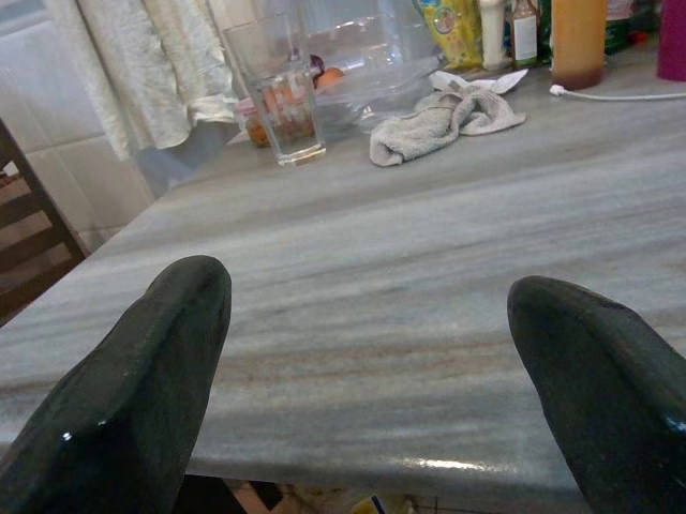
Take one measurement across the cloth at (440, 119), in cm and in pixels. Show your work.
Physical span ≈ 13.6 cm
Endpoints: (371, 143), (503, 99)
Apparent span = √((503 - 371)² + (143 - 99)²) = 139 px
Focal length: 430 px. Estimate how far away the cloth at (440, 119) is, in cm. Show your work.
Depth = focal length × physical span / apparent span = 430 × 13.6 / 139 = 42.1 cm
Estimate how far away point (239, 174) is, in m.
0.503
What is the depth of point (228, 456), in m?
0.173
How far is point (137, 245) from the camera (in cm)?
39.8
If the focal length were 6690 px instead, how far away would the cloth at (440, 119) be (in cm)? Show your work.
Depth = focal length × physical span / apparent span = 6690 × 13.6 / 139 = 654.6 cm
